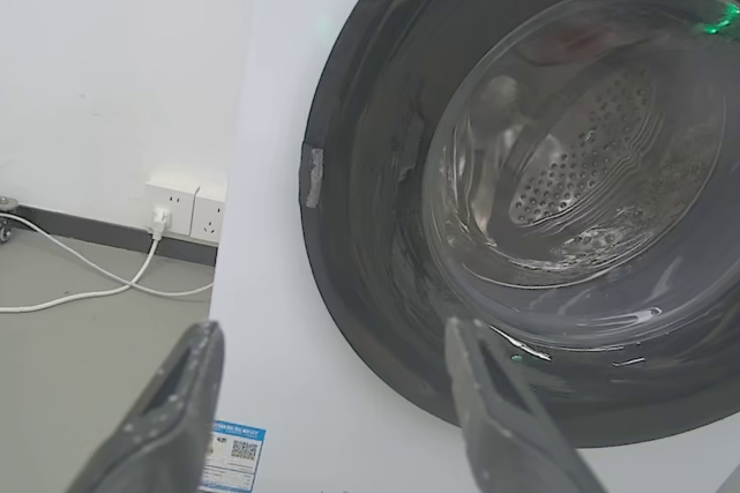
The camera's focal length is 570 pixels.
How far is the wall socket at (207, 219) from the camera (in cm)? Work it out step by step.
Real size ≈ 12.0 cm
Edges: (203, 241), (214, 185)
Size in the image = √((214 − 203)² + (241 − 185)²) = 57 px
Distance from the camera = focal length × real size ÷ size in the image = 570 × 12.0 ÷ 57 = 120.0 cm
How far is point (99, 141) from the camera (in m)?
1.118
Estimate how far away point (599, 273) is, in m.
0.552
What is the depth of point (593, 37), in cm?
43.4
